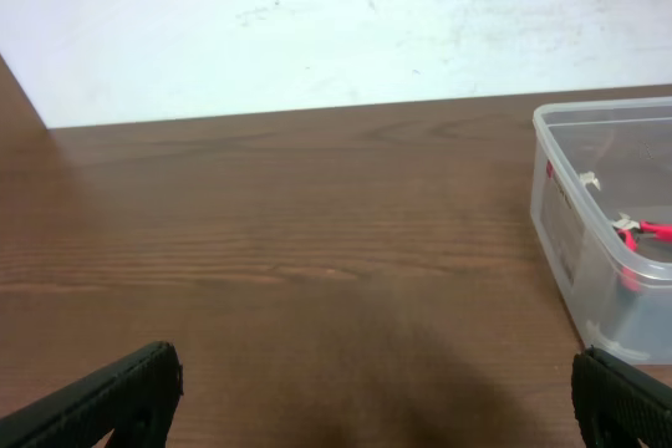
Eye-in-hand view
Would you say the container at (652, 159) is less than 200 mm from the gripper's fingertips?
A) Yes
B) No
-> B) No
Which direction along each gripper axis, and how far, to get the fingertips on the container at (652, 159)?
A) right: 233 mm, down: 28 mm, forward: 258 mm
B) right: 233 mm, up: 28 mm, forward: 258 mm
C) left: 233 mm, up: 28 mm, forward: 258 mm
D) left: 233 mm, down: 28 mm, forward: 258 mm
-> A) right: 233 mm, down: 28 mm, forward: 258 mm
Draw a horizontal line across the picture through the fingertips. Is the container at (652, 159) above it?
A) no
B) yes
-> B) yes
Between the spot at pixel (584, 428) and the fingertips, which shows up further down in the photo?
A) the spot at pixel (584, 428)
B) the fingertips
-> A) the spot at pixel (584, 428)
